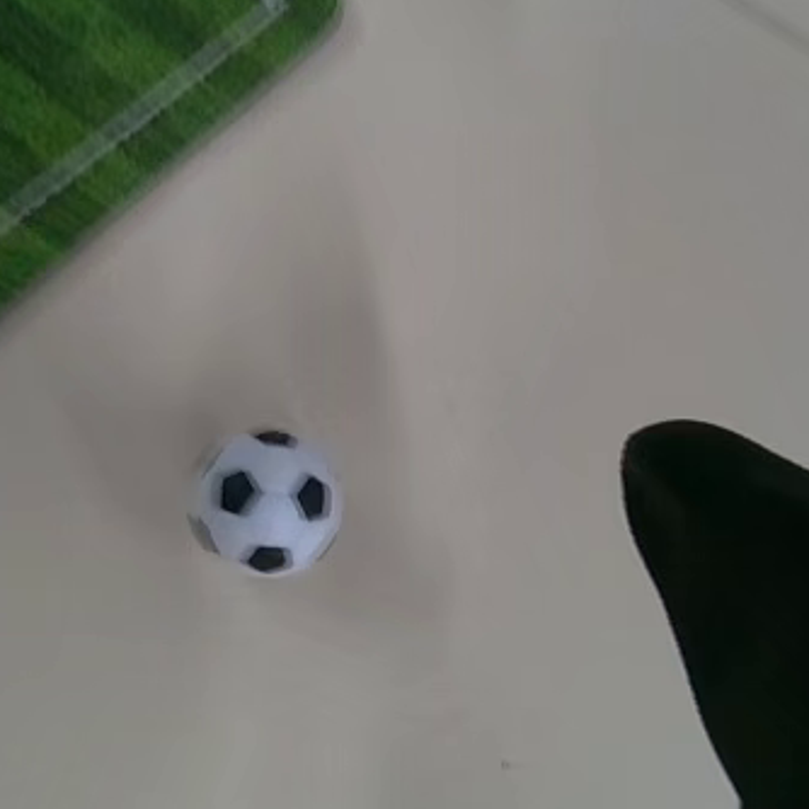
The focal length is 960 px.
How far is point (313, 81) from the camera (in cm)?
20.8
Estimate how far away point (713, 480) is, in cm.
8.5
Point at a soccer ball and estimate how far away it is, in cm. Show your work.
Location: (265, 500)
Endpoints: (204, 469), (336, 535)
Apparent span = sqrt((336 - 204)**2 + (535 - 469)**2) = 148 px
Real span ~ 2.1 cm
Distance from the camera = focal length * real span / apparent span = 960 * 2.1 / 148 = 13.6 cm
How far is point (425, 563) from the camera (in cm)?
16.0
